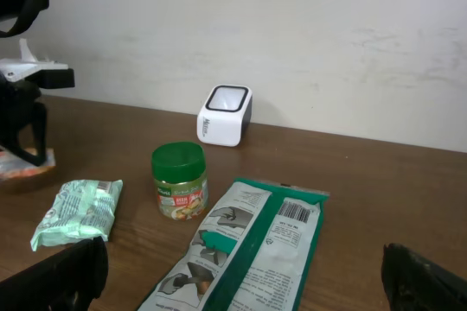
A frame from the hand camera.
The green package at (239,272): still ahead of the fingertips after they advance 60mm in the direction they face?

yes

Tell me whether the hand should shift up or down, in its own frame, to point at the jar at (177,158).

down

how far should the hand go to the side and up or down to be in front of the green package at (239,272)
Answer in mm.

right 0mm, then down 149mm

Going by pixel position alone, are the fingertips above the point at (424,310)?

yes

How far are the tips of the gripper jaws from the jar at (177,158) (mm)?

256mm

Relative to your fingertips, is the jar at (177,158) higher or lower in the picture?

higher

